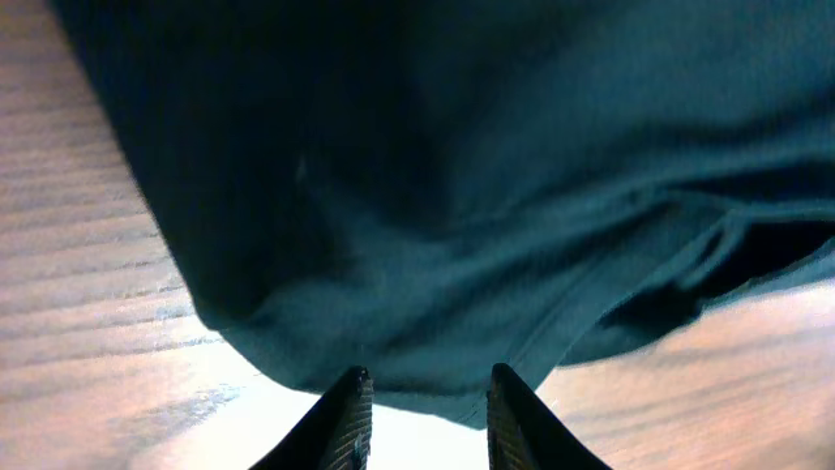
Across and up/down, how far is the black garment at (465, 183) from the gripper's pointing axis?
right by 0.5 inches / up by 1.4 inches

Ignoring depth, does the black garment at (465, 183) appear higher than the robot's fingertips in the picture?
yes

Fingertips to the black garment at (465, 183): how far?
2.0 inches

